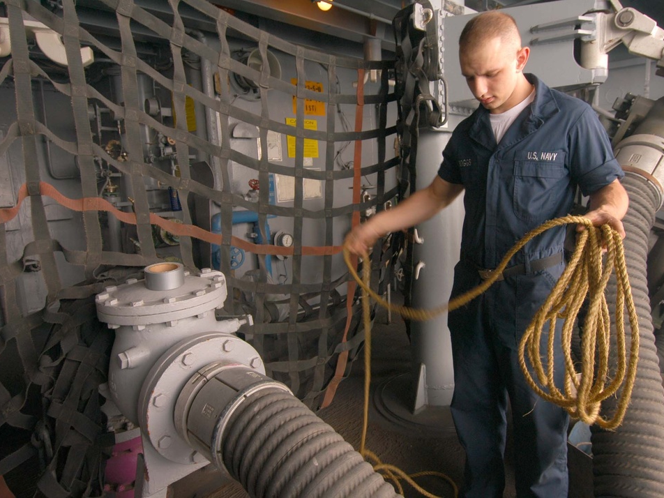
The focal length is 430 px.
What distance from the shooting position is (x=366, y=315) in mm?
1605

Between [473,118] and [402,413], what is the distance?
5.11ft

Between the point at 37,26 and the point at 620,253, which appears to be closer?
the point at 620,253

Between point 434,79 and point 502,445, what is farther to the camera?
point 434,79

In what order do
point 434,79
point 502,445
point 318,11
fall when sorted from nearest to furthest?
point 502,445 → point 434,79 → point 318,11

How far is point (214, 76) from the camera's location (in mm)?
2912

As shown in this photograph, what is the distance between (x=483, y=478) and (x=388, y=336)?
6.10 feet

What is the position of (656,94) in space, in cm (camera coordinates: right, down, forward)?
(343, -163, 455)

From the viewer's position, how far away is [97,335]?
4.23 ft

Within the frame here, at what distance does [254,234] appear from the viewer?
10.5 feet

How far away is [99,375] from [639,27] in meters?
2.78

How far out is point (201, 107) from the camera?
3.02m

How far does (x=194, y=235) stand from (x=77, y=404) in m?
0.63

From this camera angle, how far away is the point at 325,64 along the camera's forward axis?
6.35 feet

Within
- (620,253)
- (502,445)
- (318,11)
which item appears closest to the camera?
(620,253)

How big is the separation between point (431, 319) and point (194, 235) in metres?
1.31

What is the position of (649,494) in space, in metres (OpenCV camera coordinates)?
(0.90, 0.69, 1.21)

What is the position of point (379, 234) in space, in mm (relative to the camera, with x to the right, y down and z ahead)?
(176, -52, 1587)

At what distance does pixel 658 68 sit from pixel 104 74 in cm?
399

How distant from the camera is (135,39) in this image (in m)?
3.03

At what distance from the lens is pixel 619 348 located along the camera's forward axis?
1025 millimetres

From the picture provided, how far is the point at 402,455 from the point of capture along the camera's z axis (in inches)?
80.0

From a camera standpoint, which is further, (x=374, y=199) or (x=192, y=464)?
(x=374, y=199)
